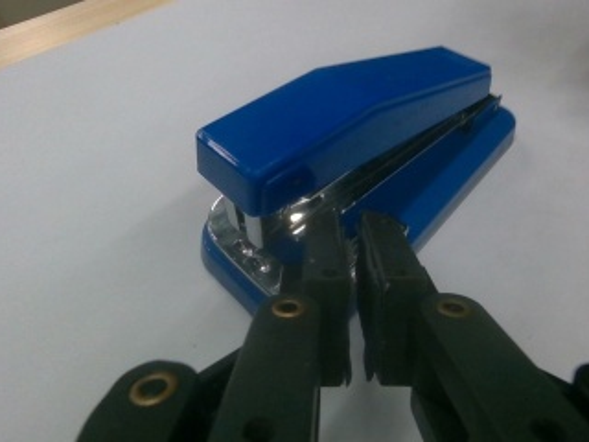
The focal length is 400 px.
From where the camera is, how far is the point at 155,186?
0.161 m

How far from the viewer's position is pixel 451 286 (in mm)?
128

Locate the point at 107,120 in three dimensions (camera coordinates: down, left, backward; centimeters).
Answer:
(-4.7, 8.6, -18.8)

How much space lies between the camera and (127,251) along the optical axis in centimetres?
14.3

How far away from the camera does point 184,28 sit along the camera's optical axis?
0.779ft

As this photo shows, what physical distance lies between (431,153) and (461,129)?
1.9 centimetres

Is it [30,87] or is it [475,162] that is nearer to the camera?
[475,162]

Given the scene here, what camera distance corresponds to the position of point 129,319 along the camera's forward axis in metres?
0.127

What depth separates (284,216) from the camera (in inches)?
3.74

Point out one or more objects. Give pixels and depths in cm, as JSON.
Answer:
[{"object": "stapler", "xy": [361, 139], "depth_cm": 9.8}]

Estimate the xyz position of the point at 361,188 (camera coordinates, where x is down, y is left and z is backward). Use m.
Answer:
(-0.009, -0.018, -0.106)

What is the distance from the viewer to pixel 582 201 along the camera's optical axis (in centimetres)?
14.6

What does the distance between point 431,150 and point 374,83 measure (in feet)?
0.151

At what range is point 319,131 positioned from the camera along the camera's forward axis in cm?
9.2

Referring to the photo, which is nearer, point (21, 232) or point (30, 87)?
point (21, 232)

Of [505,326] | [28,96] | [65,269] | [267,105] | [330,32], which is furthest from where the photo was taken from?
[330,32]

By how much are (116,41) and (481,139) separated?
8.02 inches
